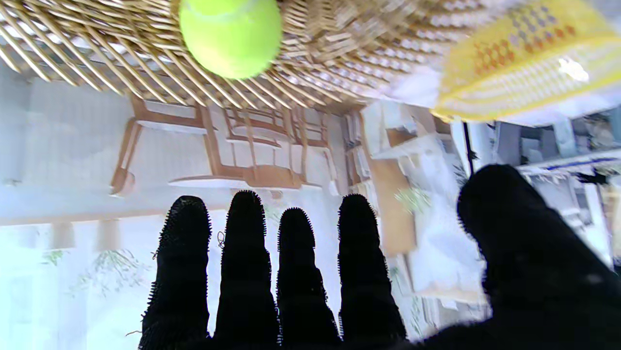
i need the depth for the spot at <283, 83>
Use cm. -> 25 centimetres
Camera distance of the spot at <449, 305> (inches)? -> 38 inches
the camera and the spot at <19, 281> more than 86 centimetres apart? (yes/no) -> No
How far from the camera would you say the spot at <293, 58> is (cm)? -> 25 centimetres
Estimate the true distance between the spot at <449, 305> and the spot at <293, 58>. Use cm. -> 107 centimetres
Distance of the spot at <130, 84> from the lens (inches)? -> 8 inches
